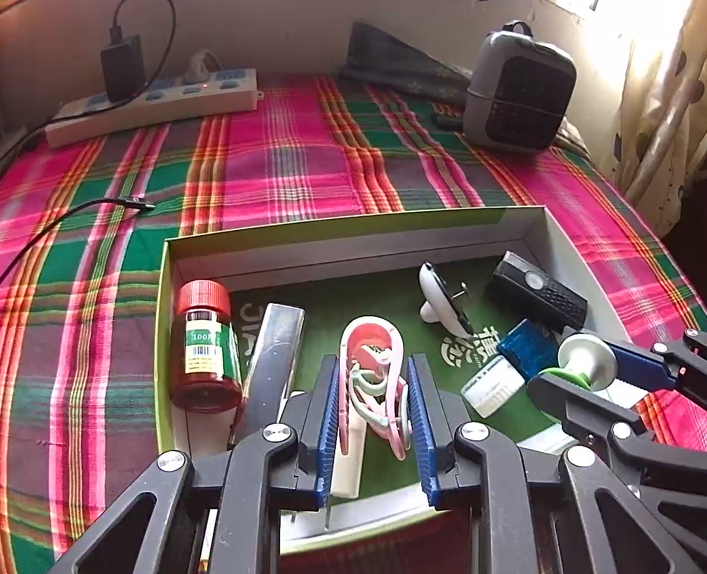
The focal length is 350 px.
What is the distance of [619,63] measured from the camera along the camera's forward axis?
432mm

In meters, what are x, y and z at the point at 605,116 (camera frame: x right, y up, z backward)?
(0.510, 0.345, -0.514)

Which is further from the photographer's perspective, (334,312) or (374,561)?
(334,312)

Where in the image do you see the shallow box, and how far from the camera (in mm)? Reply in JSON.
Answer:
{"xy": [349, 235], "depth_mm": 192}

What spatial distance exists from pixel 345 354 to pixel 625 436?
4.20 inches

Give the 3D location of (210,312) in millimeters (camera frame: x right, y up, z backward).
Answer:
(-63, -12, -146)

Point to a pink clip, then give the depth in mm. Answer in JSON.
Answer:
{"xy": [372, 378], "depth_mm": 133}

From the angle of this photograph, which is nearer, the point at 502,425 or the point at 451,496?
the point at 451,496

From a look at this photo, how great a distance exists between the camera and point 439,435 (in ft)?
0.256

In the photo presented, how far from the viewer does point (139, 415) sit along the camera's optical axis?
0.138 m

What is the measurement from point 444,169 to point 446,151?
4.1 cm

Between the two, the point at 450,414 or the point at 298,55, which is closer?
the point at 450,414

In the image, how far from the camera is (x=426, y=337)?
0.185 meters

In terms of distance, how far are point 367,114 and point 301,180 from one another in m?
0.151

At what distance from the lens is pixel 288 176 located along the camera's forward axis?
0.259 metres

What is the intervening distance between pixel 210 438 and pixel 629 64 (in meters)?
0.677

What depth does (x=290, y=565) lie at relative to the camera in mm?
111

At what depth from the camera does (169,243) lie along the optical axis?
0.529ft

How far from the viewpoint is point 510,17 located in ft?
1.211
